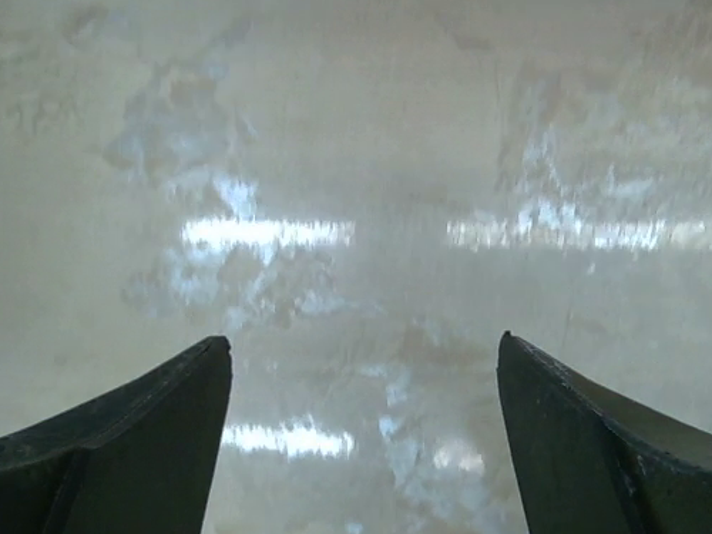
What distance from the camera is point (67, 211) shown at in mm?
333

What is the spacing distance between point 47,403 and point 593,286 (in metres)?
0.305

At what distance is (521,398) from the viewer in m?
0.126

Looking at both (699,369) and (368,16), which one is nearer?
(699,369)

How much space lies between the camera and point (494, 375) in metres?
0.259

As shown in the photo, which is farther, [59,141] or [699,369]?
[59,141]

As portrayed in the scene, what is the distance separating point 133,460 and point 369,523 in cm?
21.0

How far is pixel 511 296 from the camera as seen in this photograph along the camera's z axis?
0.853ft

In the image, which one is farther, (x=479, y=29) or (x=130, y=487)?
(x=479, y=29)

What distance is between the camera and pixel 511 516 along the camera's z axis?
0.253 m

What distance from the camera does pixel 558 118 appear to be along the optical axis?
10.26 inches

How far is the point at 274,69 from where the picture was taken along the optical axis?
0.303 meters

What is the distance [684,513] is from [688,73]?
9.64 inches

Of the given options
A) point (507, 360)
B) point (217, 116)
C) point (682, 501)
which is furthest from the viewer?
point (217, 116)

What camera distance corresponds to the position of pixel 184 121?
1.035 feet

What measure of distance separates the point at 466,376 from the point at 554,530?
0.161 metres

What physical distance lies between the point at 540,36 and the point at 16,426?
0.360 meters

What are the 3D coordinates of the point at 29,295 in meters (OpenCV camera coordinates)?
(-0.195, 0.017, 0.336)

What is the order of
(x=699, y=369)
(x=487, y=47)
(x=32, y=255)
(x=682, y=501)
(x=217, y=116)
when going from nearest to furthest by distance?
(x=682, y=501) → (x=699, y=369) → (x=487, y=47) → (x=217, y=116) → (x=32, y=255)

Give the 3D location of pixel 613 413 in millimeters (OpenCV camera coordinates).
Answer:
(42, 24, 90)

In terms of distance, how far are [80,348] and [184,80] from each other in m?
0.164

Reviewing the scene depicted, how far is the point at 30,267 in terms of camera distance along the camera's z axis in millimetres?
337

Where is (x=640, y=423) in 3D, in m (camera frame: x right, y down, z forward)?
(0.044, 0.024, 0.085)
